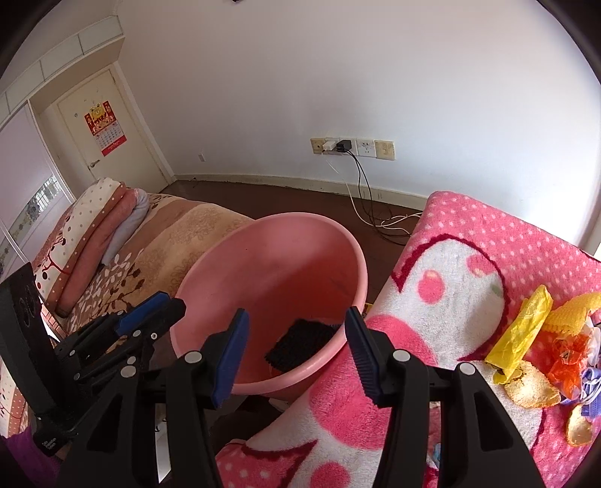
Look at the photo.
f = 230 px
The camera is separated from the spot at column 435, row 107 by 57.6 centimetres.
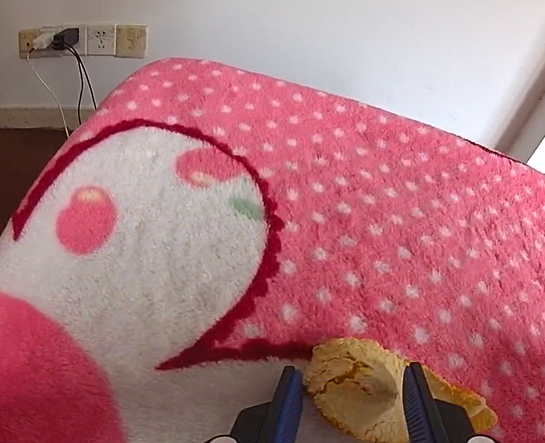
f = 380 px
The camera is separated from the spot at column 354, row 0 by 69.2 centimetres.
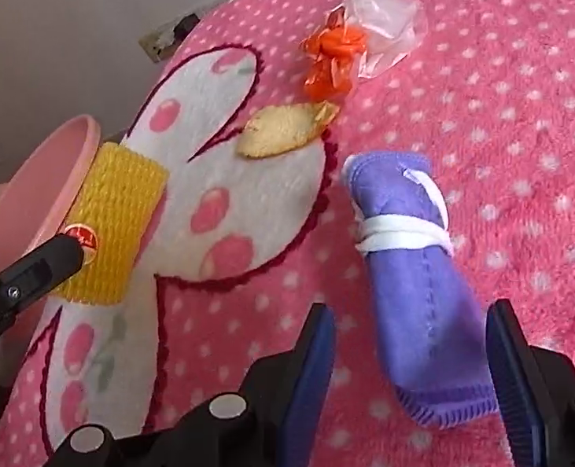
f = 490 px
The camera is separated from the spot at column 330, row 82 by 23.7 centimetres.
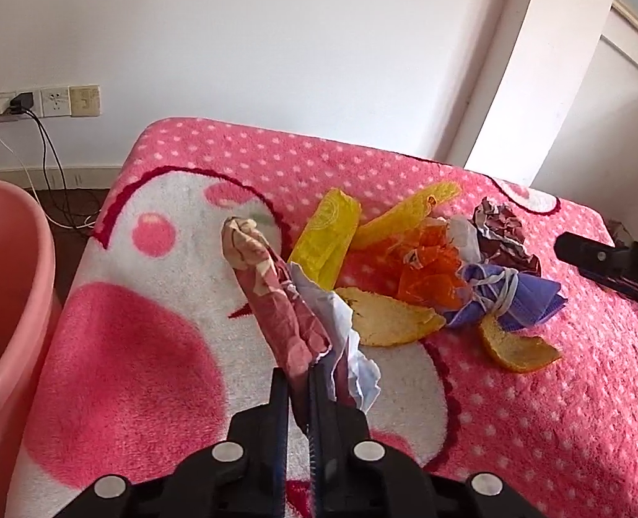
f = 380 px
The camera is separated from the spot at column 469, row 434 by 17.1 centimetres.
